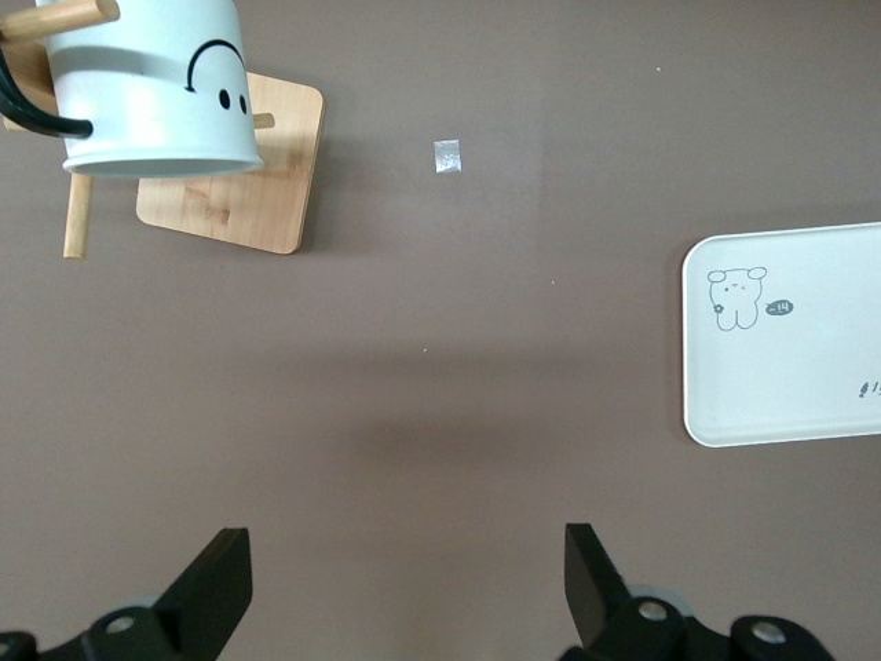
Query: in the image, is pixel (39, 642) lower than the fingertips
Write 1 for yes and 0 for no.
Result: 1
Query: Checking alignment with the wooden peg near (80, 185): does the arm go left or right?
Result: left
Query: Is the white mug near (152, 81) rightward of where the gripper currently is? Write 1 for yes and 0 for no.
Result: 0
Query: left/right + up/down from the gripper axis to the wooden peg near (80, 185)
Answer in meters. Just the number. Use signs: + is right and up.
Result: -0.187, +0.133
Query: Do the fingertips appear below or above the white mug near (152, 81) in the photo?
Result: below
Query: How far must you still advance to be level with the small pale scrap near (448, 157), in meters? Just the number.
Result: 0.373
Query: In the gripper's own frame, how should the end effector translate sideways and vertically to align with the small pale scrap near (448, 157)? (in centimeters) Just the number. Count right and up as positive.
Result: +1.3, +20.4
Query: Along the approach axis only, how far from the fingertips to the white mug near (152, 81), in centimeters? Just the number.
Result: 8.5
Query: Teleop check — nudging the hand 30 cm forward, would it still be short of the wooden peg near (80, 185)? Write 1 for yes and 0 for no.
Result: 0
